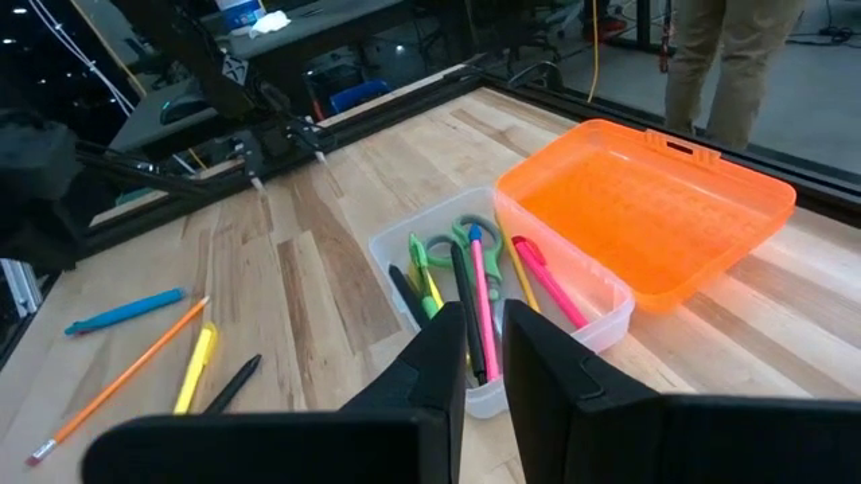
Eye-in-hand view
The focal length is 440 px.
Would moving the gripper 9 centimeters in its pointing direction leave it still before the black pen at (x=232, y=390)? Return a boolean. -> True
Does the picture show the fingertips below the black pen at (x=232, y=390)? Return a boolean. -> False.
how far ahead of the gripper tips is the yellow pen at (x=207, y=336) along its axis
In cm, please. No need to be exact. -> Approximately 25 centimeters.
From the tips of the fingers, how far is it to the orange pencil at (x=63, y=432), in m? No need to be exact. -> Approximately 0.44 meters.
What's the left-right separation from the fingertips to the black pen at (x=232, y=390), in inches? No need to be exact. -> 7 inches left.
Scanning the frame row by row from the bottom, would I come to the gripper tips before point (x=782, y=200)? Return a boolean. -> True.
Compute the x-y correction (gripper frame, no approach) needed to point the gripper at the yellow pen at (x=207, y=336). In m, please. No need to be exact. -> 0.23 meters left; 0.17 meters down.
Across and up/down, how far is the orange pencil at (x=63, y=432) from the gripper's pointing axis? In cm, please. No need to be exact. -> 33 centimeters left; 22 centimeters down.
